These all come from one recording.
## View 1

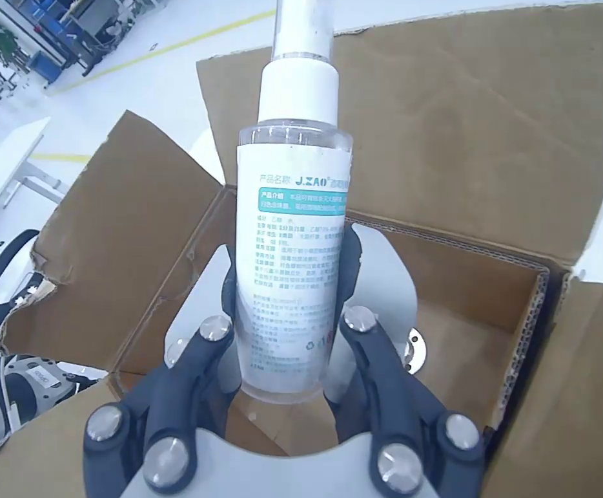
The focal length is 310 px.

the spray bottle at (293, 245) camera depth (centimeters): 10
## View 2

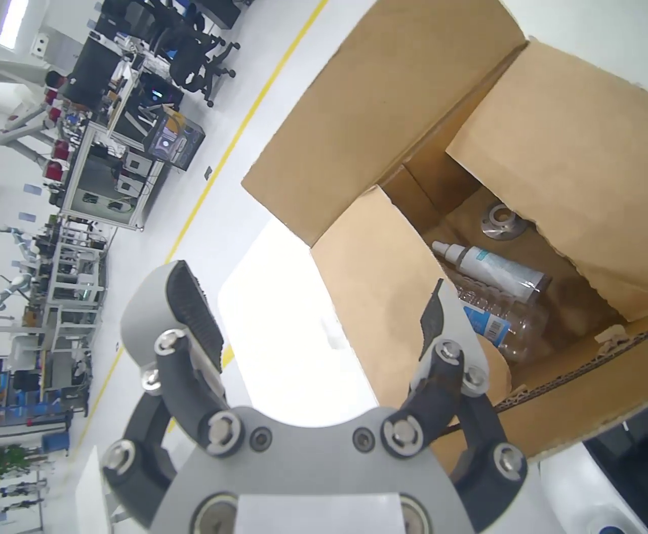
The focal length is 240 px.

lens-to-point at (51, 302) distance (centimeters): 349
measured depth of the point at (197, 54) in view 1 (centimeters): 264
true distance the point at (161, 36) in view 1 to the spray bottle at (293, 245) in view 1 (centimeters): 430
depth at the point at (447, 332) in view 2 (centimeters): 9
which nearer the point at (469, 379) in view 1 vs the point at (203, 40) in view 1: point at (469, 379) in view 1
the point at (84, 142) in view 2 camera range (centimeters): 236
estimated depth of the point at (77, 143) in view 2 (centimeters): 259
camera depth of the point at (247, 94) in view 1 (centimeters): 27
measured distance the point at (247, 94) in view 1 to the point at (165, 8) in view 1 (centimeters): 488
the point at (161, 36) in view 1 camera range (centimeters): 333
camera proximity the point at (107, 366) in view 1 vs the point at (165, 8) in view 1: point at (107, 366) in view 1
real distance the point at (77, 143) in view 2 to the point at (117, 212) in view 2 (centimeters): 86
